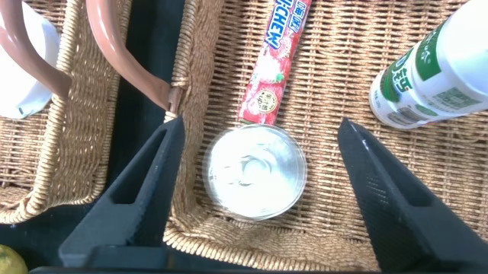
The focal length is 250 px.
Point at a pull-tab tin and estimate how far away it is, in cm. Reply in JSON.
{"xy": [255, 171], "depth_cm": 17.7}
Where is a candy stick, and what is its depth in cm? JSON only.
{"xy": [276, 61], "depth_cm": 20.2}
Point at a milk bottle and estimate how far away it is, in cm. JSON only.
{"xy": [431, 76], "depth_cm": 12.6}
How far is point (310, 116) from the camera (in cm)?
21.3
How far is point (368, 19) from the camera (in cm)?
21.3
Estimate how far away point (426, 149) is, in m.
0.20
